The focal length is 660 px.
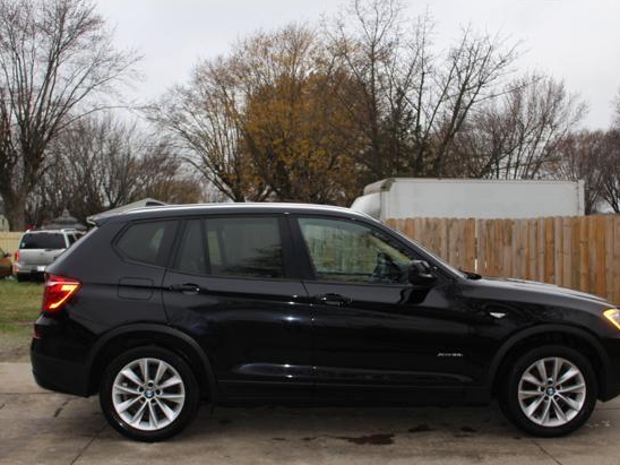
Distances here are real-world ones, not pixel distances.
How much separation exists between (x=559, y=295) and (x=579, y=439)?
1.13 meters

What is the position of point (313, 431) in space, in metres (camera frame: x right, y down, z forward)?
(0.03, 1.62, 5.33)

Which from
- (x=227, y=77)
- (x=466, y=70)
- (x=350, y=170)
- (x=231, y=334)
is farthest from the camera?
(x=227, y=77)

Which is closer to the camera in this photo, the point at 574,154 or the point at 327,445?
the point at 327,445

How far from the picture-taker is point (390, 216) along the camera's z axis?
1297cm

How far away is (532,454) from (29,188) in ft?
121

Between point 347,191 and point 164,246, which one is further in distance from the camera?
point 347,191

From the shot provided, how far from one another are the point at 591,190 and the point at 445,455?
53153mm

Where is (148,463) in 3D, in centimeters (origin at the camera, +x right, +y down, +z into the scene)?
(-113, 162, 463)

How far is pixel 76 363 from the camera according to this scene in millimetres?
4969

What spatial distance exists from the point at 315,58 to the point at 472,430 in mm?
32541

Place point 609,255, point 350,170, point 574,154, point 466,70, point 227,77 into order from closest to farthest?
point 609,255 → point 466,70 → point 350,170 → point 227,77 → point 574,154

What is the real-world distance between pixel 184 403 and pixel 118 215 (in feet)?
5.20

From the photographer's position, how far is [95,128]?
53632mm

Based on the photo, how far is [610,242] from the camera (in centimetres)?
1087

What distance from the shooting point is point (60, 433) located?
536cm

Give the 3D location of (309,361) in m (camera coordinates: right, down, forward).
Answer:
(0.00, 0.97, 4.94)

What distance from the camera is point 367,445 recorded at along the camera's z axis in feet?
16.3

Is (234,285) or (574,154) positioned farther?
(574,154)

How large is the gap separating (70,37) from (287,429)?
111 ft

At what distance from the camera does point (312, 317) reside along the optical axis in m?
4.95

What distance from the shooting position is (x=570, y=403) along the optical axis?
5033 millimetres

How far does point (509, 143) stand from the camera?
37734 mm
